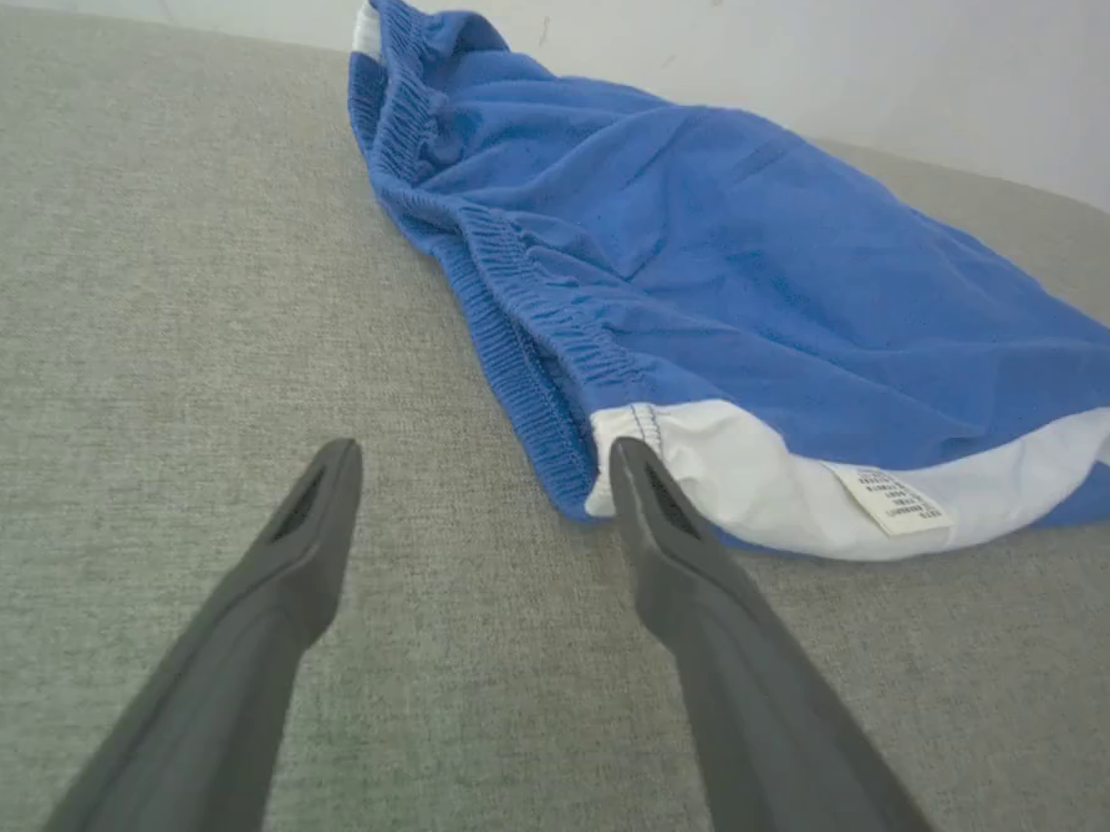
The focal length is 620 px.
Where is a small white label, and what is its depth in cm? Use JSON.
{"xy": [895, 504], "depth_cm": 17.0}
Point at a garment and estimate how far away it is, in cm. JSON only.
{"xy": [945, 438], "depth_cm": 19.5}
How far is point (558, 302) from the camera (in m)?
0.170
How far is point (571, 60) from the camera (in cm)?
47.8
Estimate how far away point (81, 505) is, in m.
0.137
